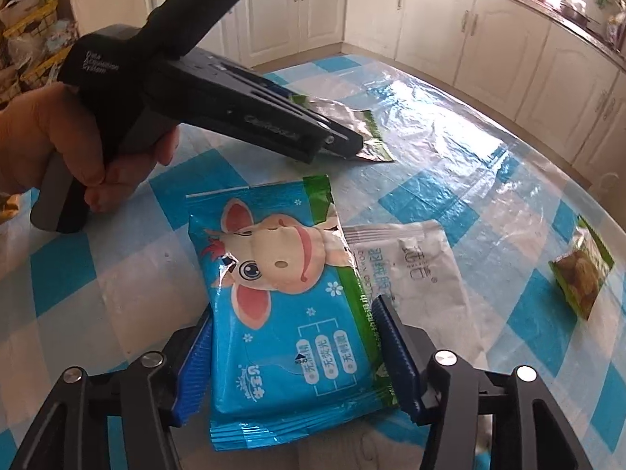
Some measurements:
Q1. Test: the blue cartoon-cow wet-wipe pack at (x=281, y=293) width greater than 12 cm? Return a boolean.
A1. False

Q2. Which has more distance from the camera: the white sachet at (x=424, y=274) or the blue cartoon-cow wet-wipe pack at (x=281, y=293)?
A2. The white sachet.

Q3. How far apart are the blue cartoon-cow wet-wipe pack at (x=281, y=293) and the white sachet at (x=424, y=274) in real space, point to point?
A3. 7.2 cm.

